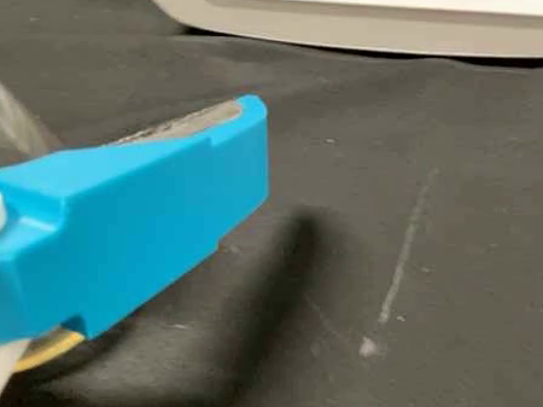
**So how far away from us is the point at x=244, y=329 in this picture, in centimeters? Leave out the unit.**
18.2

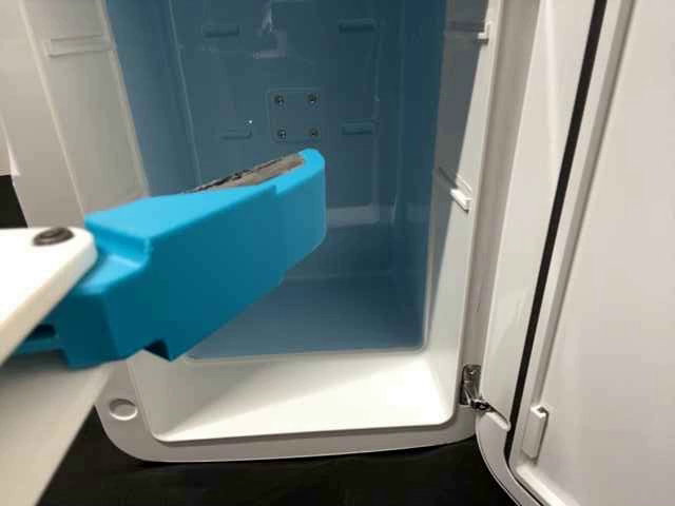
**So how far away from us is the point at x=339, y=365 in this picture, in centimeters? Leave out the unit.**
37.7

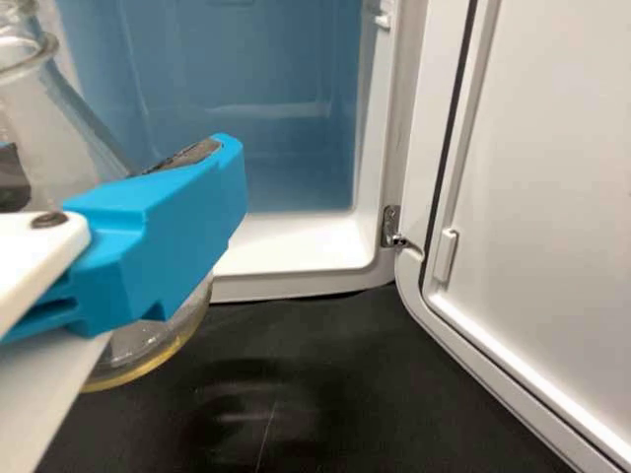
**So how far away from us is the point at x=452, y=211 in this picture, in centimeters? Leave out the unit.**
24.4

